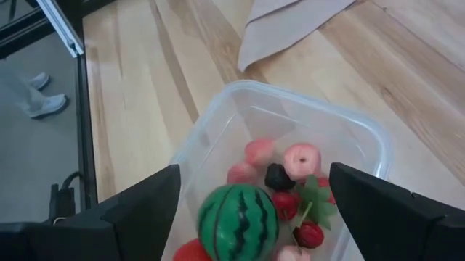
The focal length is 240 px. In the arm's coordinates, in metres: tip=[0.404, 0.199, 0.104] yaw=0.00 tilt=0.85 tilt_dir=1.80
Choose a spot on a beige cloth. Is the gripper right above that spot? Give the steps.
Beige cloth: at (285, 19)
Going straight down, the gripper lands at: (273, 204)
Offset right in the image ≈ 0.029 m
Offset up in the image ≈ 0.241 m
Image right, in the arm's axes = (cos(yaw), sin(yaw)) = (cos(0.00), sin(0.00)) = (1.000, 0.000)
Image up, in the arm's axes = (-sin(yaw), cos(yaw)) = (0.000, 1.000)
Move = offset right × image right + offset up × image up = 0.029 × (1.000, 0.000) + 0.241 × (0.000, 1.000) = (0.029, 0.241) m
Target = tip + move = (0.404, 0.199) + (0.029, 0.241) = (0.433, 0.440) m
Length of the move = √(0.029² + 0.241²) = 0.243 m
Lined up (within 0.02 m)? 0.243 ≥ 0.02, so no
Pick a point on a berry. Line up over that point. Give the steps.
Berry: at (302, 155)
Going straight down, the gripper lands at: (273, 204)
Offset right in the image ≈ 0.025 m
Offset up in the image ≈ 0.031 m
Image right, in the arm's axes = (cos(yaw), sin(yaw)) = (cos(0.00), sin(0.00)) = (1.000, 0.000)
Image up, in the arm's axes = (-sin(yaw), cos(yaw)) = (0.000, 1.000)
Move = offset right × image right + offset up × image up = 0.025 × (1.000, 0.000) + 0.031 × (0.000, 1.000) = (0.025, 0.031) m
Target = tip + move = (0.404, 0.199) + (0.025, 0.031) = (0.429, 0.230) m
Length of the move = √(0.025² + 0.031²) = 0.040 m
Lined up to begin with (within 0.02 m)? 0.040 ≥ 0.02, so no
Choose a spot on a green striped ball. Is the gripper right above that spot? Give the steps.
Green striped ball: at (237, 223)
Going straight down, the gripper lands at: (273, 204)
Offset right in the image ≈ -0.020 m
Offset up in the image ≈ -0.018 m
Image right, in the arm's axes = (cos(yaw), sin(yaw)) = (cos(0.00), sin(0.00)) = (1.000, 0.000)
Image up, in the arm's axes = (-sin(yaw), cos(yaw)) = (0.000, 1.000)
Move = offset right × image right + offset up × image up = -0.020 × (1.000, 0.000) + (-0.018) × (0.000, 1.000) = (-0.020, -0.018) m
Target = tip + move = (0.404, 0.199) + (-0.020, -0.018) = (0.384, 0.181) m
Length of the move = √((-0.020)² + (-0.018)²) = 0.027 m
Lined up (within 0.02 m)? 0.027 ≥ 0.02, so no
